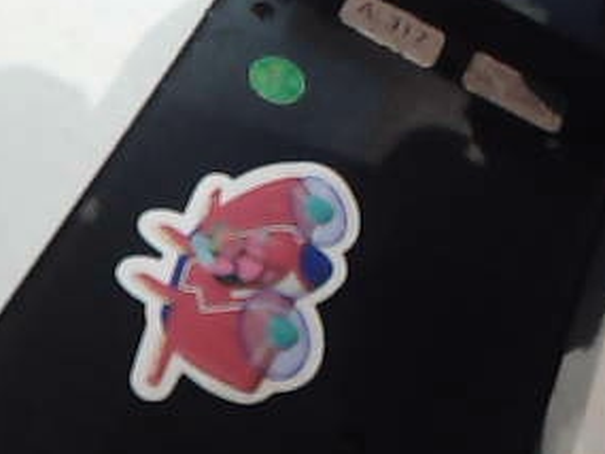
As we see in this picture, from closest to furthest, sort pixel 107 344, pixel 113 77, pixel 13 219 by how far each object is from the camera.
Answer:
pixel 107 344
pixel 13 219
pixel 113 77

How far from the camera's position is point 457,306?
155mm

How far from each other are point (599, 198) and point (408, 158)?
36mm

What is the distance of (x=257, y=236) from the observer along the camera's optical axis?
15.0cm

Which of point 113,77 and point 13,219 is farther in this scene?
point 113,77

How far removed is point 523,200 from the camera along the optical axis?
0.170 metres

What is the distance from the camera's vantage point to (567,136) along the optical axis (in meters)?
0.180

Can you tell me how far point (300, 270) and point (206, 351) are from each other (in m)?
0.021

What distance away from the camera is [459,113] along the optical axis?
174 millimetres

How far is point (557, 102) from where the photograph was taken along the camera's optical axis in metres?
0.183

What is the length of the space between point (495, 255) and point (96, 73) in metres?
0.085

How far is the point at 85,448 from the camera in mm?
125

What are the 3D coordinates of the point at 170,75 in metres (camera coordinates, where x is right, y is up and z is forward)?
(-0.022, 0.026, 0.162)

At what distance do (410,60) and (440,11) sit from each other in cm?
1.1

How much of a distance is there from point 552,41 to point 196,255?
0.254 feet

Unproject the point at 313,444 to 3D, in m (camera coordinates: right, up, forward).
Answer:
(0.001, -0.031, 0.136)

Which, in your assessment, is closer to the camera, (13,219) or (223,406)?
(223,406)

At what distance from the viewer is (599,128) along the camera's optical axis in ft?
0.602

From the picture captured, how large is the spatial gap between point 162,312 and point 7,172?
5.3 centimetres

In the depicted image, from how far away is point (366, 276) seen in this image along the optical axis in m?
0.152

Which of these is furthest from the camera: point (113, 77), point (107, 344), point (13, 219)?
point (113, 77)

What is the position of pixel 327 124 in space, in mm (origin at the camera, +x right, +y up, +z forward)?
(4, 17, 165)
